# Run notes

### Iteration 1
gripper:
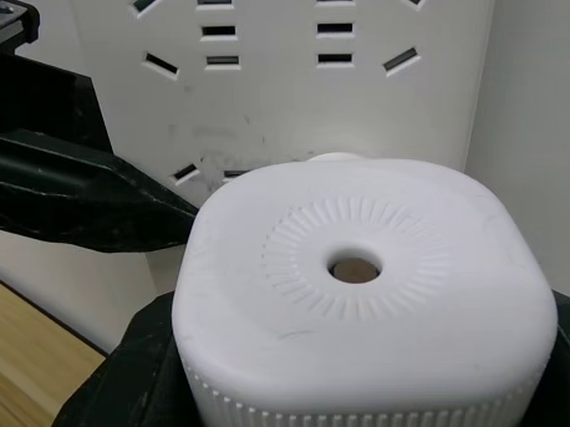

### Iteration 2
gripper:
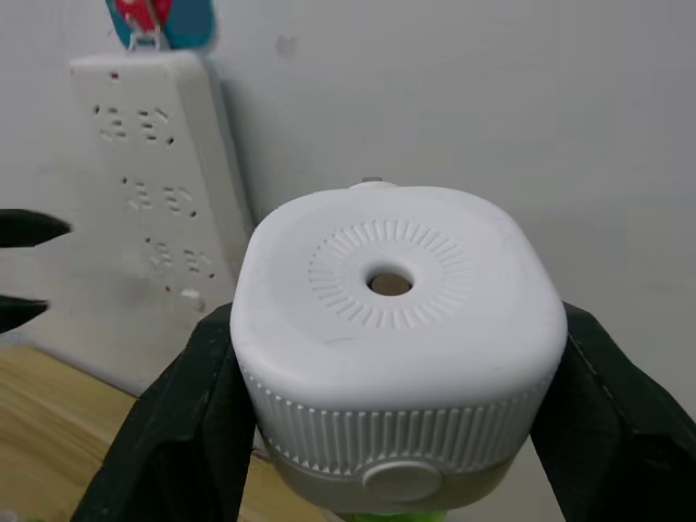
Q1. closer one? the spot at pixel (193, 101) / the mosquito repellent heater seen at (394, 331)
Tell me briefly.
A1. The mosquito repellent heater seen at (394, 331), it seems.

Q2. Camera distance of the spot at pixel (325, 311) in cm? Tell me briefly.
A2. Roughly 6.8 centimetres from the viewpoint.

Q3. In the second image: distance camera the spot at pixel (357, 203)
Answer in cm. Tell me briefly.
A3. Depth: 9.3 centimetres.

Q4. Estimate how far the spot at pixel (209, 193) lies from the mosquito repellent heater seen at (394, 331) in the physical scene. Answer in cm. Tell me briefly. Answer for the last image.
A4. 20.3 centimetres

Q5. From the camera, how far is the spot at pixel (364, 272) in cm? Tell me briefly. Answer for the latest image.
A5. The depth is 7.8 centimetres.

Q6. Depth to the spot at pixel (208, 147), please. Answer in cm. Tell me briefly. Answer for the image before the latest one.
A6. Its depth is about 12.3 centimetres.

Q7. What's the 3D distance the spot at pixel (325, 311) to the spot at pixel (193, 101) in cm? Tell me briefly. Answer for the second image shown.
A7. Close to 19.3 centimetres.

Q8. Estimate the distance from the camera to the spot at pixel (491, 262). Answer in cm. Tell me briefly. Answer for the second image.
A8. It's about 7.6 centimetres away.

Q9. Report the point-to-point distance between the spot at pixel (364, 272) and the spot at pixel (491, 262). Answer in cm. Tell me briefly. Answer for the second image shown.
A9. Estimated: 2.3 centimetres.

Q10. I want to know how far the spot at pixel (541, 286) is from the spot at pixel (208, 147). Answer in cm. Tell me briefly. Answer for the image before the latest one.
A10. approx 8.3 centimetres

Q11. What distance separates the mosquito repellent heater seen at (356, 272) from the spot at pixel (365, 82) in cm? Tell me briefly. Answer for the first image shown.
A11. I get 5.0 centimetres.

